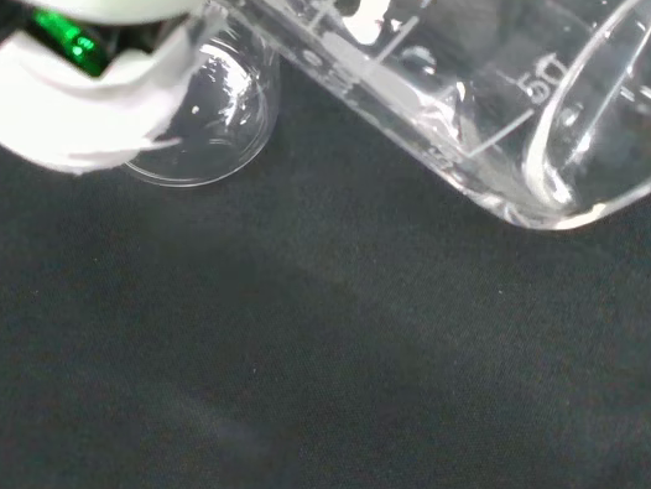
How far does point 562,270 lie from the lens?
0.233 metres

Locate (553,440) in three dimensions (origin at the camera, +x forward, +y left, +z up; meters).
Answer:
(0.214, -0.063, -0.055)

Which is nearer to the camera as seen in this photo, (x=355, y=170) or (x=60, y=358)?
(x=60, y=358)

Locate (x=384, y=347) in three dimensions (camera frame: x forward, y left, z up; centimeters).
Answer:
(22.2, -1.7, -3.0)

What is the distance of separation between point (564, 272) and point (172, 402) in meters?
0.123

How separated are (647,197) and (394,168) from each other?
80 millimetres

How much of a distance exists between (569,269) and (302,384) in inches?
3.49

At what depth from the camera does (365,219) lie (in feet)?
0.775

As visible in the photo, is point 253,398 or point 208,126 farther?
point 208,126

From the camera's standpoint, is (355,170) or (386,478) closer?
(386,478)

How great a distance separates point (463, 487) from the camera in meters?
0.208

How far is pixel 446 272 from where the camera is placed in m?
0.231

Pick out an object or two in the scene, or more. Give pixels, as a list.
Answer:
- held beaker (484, 84)

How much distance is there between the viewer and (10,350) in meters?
0.215

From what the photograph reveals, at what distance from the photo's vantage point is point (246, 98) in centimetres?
24.6

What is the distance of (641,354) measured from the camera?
0.224 m

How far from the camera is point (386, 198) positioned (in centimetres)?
23.9

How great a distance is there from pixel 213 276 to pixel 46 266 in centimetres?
5.0
